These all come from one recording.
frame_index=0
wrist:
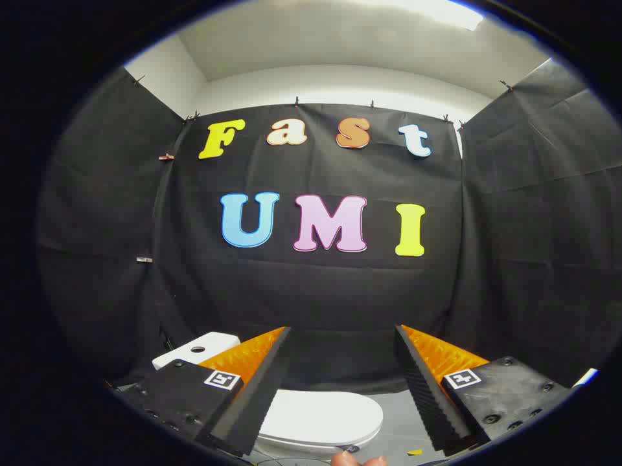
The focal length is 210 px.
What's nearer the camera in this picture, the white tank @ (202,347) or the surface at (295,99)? the white tank @ (202,347)
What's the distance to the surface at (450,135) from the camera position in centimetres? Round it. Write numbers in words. one hundred five centimetres
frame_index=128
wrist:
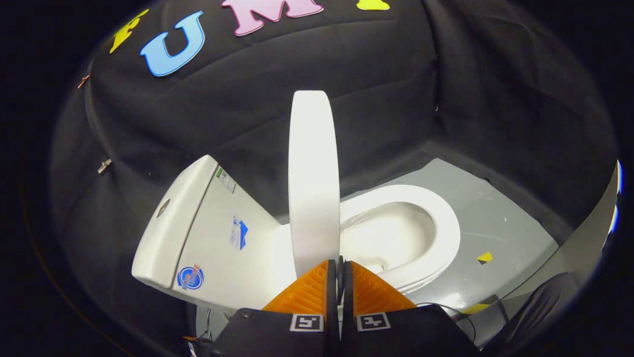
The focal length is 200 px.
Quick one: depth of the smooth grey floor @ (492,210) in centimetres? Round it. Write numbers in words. sixty-two centimetres
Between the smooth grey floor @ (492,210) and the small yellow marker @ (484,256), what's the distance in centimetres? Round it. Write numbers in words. twenty-seven centimetres
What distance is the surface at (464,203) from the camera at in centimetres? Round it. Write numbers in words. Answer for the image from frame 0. ninety-eight centimetres
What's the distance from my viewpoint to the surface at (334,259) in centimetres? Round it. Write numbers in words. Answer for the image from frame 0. one hundred one centimetres
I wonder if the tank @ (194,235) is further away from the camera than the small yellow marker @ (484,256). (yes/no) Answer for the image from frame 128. no
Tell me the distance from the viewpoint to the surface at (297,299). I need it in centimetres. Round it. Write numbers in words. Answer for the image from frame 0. ninety-eight centimetres
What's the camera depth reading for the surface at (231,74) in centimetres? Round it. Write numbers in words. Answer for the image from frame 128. sixty centimetres
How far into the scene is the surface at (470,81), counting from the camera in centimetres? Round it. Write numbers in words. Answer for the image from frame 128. sixty-one centimetres
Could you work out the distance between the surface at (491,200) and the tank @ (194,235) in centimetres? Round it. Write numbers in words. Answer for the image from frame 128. one hundred eleven centimetres
